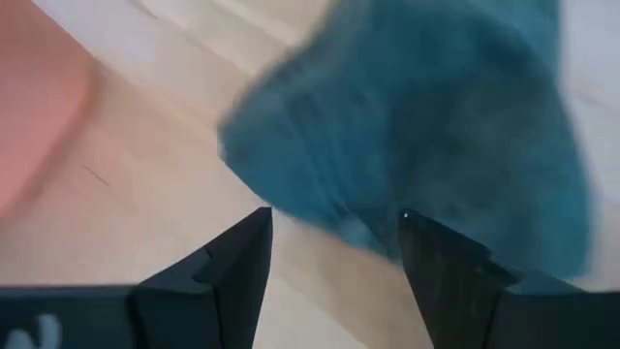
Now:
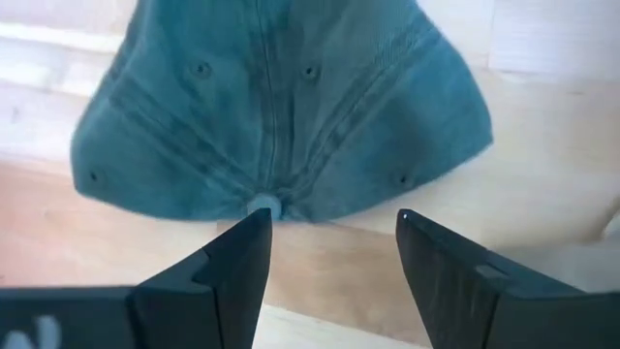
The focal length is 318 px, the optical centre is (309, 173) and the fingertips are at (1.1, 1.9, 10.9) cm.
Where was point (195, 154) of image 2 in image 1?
[323, 166]
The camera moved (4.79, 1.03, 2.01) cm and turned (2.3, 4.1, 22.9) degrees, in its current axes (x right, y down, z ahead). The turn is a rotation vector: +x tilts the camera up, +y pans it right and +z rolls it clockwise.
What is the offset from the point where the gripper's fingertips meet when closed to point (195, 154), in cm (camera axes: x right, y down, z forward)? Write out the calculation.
Match in image 1: (323, 166)
Lens distortion: small
With the camera's turn undone = (323, 166) rotated by (-2.3, -4.1, -22.9) degrees = (300, 178)
Disparity in x = 300 - 195 = 105 px
Pixels from centre = 300 - 309 = -9 px
Depth = (focal length × move right - pixels from centre × move ahead) / disparity = (318 × 4.79 - (-9) × 2.01) / 105 = (1523.22 - (-18.09)) / 105 = 1541.31 / 105 = 14.7 cm
Right of the camera = (x - centre x) × depth / focal length = (195 - 309) × 14.7 / 318 = -5.3 cm
Down from the camera = (y - centre y) × depth / focal length = (154 - 173) × 14.7 / 318 = -0.9 cm
From the fingertips = (right, down, depth) - fingertips = (-5.3, -0.9, 14.7) - (1.1, 1.9, 10.9) = (-6.4, -2.8, 3.8) cm
Between the fingers? no
